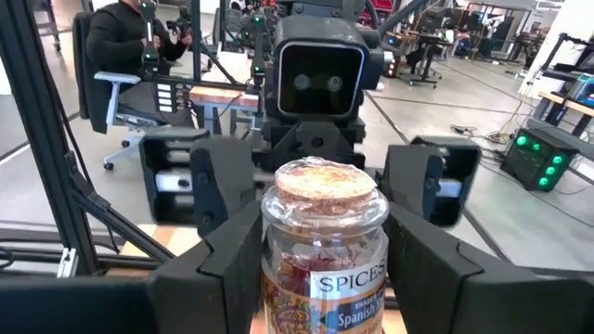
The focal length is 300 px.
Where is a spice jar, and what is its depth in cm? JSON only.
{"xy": [324, 269], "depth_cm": 8.0}
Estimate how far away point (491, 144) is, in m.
3.79
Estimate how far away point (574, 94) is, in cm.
276.8
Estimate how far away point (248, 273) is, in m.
0.08
